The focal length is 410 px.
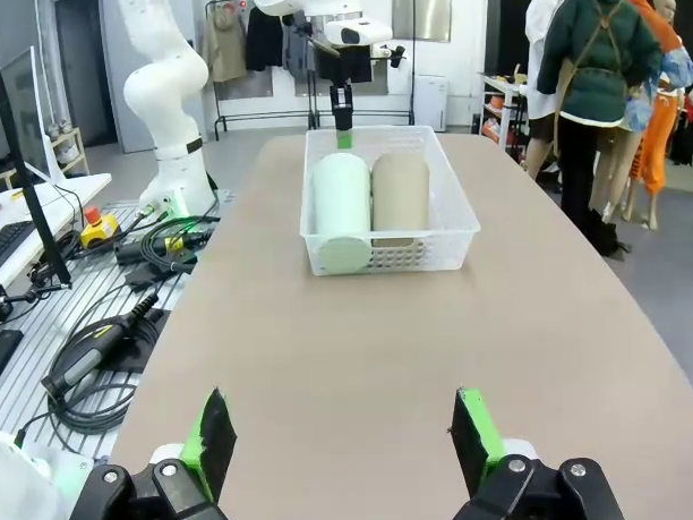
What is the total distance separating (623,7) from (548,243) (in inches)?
63.77

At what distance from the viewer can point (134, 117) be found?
365.3cm

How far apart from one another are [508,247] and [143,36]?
2.696 feet

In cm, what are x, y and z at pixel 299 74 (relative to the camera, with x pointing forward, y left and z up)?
(364.5, 44.7, 177.2)

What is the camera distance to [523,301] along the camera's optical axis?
1.519ft

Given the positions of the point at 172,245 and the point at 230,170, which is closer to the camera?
the point at 172,245

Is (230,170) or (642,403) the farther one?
(230,170)

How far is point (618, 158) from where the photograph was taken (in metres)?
1.880

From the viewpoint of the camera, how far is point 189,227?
88.6 cm

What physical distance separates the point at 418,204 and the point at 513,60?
13.162 feet

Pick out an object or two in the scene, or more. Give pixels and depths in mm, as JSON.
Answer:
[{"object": "tan-brown cup", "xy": [400, 193], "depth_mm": 525}, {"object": "pale mint green cup", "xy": [341, 210], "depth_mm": 496}]

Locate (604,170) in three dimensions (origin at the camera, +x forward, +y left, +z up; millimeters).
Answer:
(1995, -1465, 523)

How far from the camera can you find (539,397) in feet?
1.136

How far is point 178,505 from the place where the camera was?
2.86 inches

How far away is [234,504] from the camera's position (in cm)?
27.1

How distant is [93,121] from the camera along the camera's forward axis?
4139 mm

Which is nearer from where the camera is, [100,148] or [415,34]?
[415,34]

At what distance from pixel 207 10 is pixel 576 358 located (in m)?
4.127
